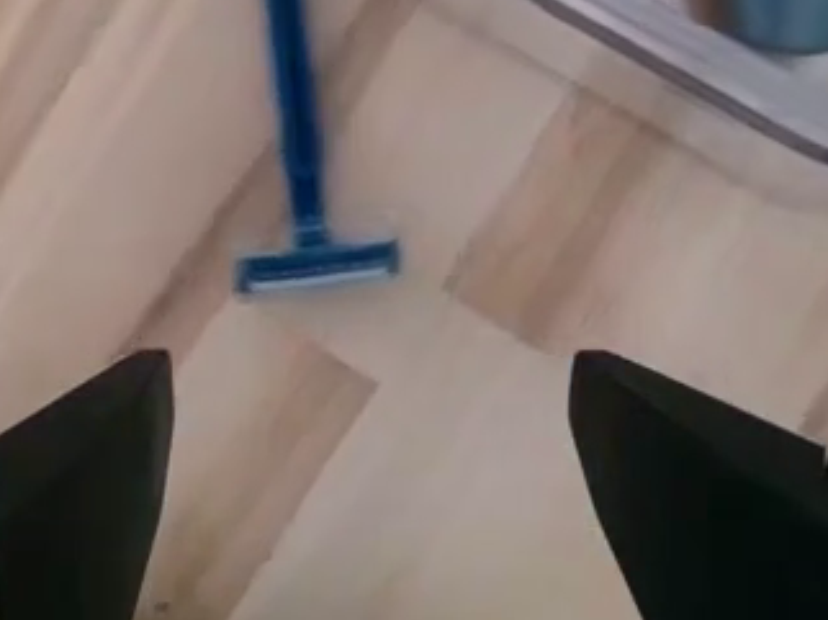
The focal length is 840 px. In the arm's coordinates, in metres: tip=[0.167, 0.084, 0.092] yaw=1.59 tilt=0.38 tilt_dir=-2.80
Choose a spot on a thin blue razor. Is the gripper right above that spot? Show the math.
Thin blue razor: pixel (299, 86)
Going straight down, the gripper lands at: (396, 328)
Error right in the picture ≈ -0.023 m
Error up in the picture ≈ 0.060 m
Picture right, in the arm's axes = (cos(yaw), sin(yaw)) = (cos(1.59), sin(1.59)) = (-0.019, 1.000)
Picture up, in the arm's axes = (-sin(yaw), cos(yaw)) = (-1.000, -0.019)
Move = error right * picture right + error up * picture up = -0.023 * (-0.019, 1.000) + 0.060 * (-1.000, -0.019) = (-0.060, -0.024) m
Target = tip + move = (0.167, 0.084) + (-0.060, -0.024) = (0.107, 0.060) m
Distance to move = sqrt((-0.060)^2 + (-0.024)^2) = 0.065 m
Lined up (within 0.02 m)? 0.065 >= 0.02, so no
